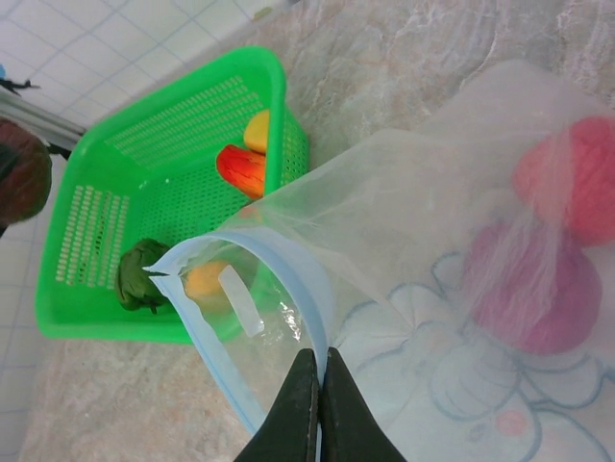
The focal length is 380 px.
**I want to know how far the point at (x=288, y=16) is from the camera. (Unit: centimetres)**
48.1cm.

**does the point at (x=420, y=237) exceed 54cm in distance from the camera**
No.

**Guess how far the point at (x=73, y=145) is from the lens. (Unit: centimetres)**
78.9cm.

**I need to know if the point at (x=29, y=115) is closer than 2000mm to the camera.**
Yes.

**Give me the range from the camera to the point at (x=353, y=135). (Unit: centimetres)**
37.5cm.

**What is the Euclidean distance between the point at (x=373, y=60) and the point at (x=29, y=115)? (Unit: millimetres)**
693mm.

